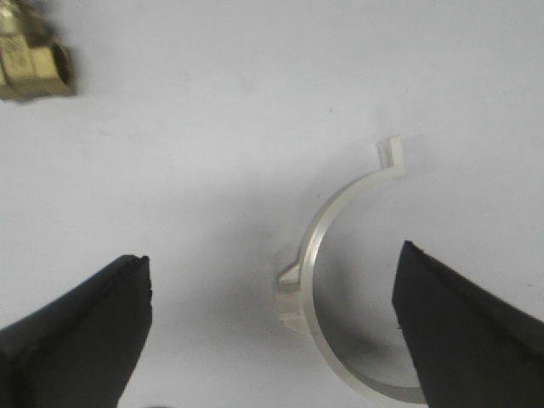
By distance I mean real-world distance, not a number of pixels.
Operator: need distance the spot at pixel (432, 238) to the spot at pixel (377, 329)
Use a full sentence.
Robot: Between the spot at pixel (432, 238) and the spot at pixel (377, 329), the distance is 5.7 centimetres.
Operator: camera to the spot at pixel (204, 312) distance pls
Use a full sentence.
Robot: The spot at pixel (204, 312) appears at a camera distance of 21.7 centimetres.
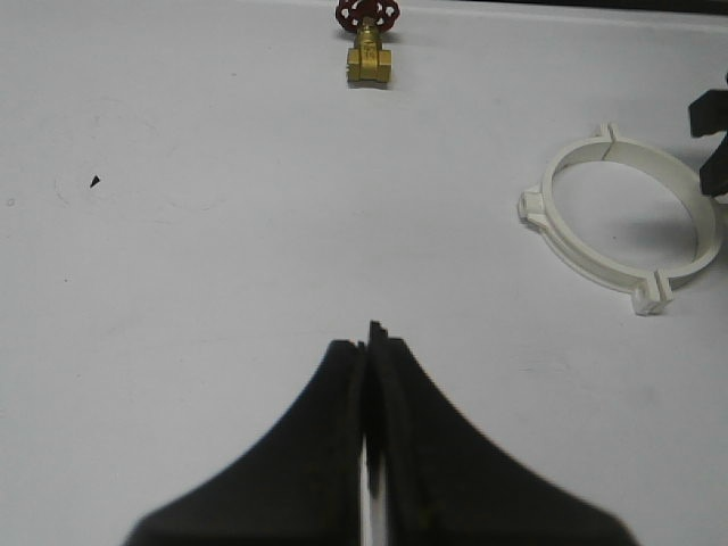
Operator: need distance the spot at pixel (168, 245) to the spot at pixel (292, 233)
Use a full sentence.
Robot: Between the spot at pixel (168, 245) and the spot at pixel (292, 233), the distance is 7.8 centimetres.
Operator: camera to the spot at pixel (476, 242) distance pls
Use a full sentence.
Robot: The spot at pixel (476, 242) appears at a camera distance of 37.7 centimetres.
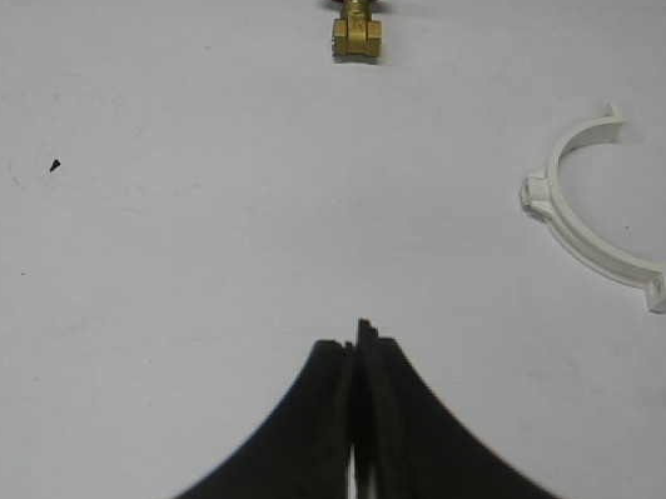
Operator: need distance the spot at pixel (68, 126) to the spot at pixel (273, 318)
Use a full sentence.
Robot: Between the spot at pixel (68, 126) and the spot at pixel (273, 318), the distance is 19.0 centimetres.
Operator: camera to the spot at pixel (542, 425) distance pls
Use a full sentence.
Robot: The spot at pixel (542, 425) appears at a camera distance of 31.3 centimetres.
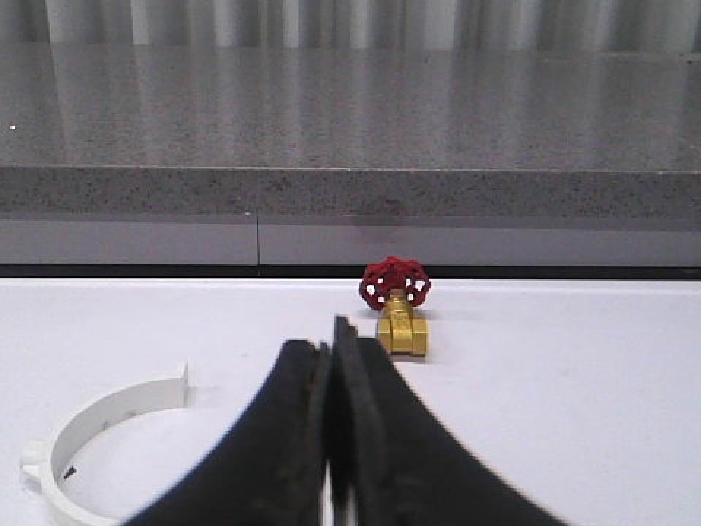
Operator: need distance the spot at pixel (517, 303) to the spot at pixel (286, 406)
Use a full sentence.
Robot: Between the spot at pixel (517, 303) and the spot at pixel (286, 406), the distance is 49.0 centimetres.
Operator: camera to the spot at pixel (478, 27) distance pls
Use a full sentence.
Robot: The spot at pixel (478, 27) appears at a camera distance of 112.4 centimetres.
